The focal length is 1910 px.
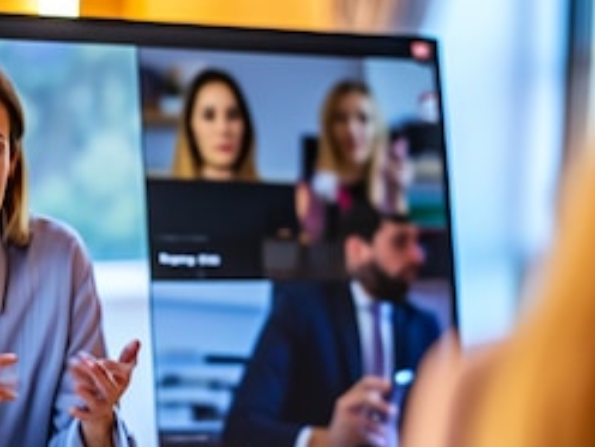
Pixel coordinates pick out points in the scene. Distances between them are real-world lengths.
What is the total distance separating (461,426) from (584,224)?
3.5 inches

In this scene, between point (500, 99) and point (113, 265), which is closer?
point (113, 265)

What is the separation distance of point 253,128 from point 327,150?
0.07 m

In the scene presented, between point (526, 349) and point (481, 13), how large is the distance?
409 cm

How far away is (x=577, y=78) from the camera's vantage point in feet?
14.7

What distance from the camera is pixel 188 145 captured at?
151cm

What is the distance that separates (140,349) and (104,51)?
0.23 meters

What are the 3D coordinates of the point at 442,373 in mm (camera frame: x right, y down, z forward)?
(52, 53, 684)

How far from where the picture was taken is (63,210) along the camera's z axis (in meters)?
1.44

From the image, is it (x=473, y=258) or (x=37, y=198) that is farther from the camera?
(x=473, y=258)

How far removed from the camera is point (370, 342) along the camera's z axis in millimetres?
1588

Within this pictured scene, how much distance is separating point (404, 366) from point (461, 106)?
10.2 ft

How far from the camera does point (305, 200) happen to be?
5.17 ft

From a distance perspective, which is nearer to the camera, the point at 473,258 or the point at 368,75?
the point at 368,75

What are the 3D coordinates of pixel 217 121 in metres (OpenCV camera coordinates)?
(-0.06, -0.08, 1.53)

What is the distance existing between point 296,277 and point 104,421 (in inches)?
8.2

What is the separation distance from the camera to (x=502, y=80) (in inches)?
181

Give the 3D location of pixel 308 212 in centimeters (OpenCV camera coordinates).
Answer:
(1, -1, 157)

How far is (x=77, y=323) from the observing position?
144cm

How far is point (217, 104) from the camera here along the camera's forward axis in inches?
60.5

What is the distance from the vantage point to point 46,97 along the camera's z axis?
4.75 feet
